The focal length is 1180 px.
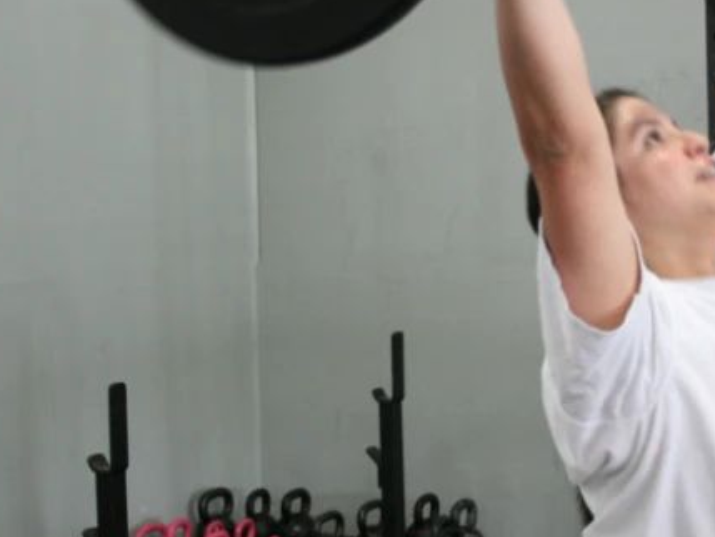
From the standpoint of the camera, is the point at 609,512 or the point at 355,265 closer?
the point at 609,512

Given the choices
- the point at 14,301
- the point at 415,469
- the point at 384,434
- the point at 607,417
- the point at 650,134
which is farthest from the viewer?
the point at 415,469

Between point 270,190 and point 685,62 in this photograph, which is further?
point 270,190

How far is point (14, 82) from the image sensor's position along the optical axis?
323 cm

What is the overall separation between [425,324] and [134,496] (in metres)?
1.05

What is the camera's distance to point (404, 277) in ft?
12.7

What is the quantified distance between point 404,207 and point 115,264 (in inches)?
36.7

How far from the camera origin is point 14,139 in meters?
3.23

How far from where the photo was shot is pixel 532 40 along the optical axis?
3.12ft

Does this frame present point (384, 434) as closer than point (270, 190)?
Yes

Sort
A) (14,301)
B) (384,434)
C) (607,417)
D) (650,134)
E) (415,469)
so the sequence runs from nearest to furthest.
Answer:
(607,417)
(650,134)
(384,434)
(14,301)
(415,469)

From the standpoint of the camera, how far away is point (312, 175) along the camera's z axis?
4.02 meters

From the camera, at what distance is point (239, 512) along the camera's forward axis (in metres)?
4.11

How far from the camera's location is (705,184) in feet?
3.95

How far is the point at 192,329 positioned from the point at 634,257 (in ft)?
9.62

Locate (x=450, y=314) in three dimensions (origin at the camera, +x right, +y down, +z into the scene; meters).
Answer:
(0.30, 0.15, 3.81)

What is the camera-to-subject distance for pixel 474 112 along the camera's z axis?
3.73 meters

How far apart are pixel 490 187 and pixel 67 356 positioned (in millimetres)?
1366

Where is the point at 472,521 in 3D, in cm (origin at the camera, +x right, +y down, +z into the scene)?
(37, 81, 375)

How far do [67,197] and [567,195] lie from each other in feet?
8.51

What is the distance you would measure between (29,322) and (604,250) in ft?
8.34

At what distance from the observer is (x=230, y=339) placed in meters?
4.02

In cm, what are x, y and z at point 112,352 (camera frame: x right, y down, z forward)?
(-72, 25, 355)
